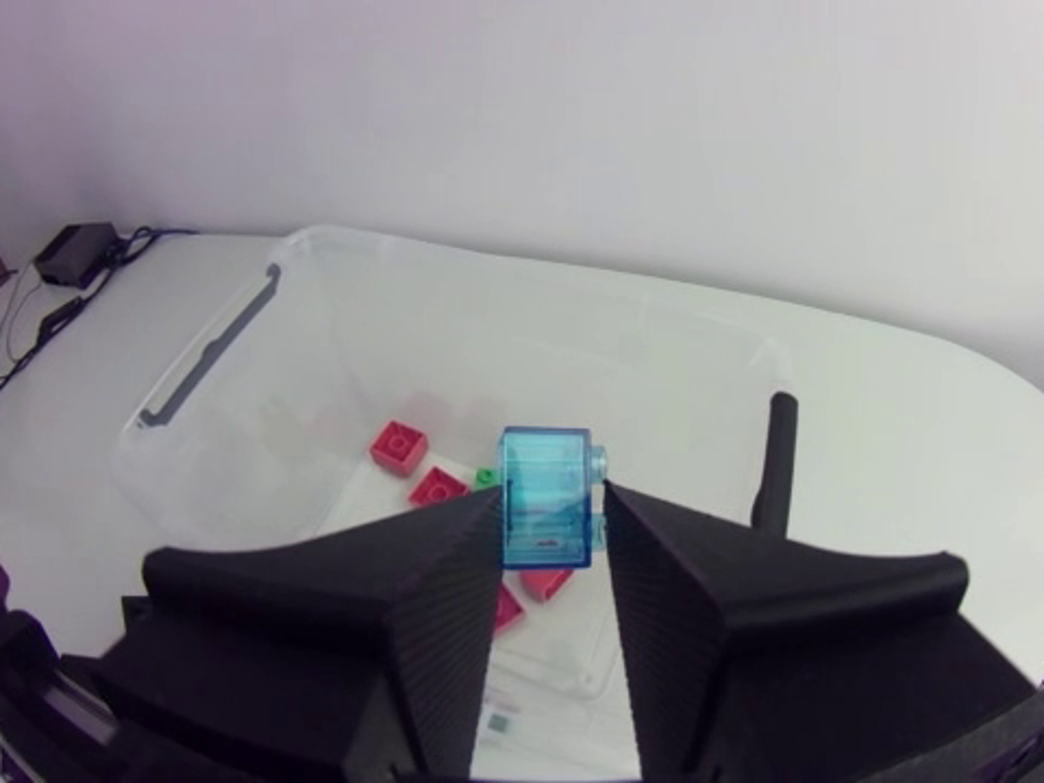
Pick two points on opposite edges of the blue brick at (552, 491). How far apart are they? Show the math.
Real span ≈ 3.1 cm
Edge pixels: (552, 429), (552, 566)
Apparent span = 566 − 429 = 137 px
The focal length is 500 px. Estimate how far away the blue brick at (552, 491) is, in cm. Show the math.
Depth = focal length × real span ÷ apparent span = 500 × 3.1 ÷ 137 = 11.3 cm
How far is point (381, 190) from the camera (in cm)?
50.3
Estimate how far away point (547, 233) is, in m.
0.510
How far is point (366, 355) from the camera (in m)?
0.309
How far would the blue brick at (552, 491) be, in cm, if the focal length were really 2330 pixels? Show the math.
Depth = focal length × real span ÷ apparent span = 2330 × 3.1 ÷ 137 = 52.7 cm
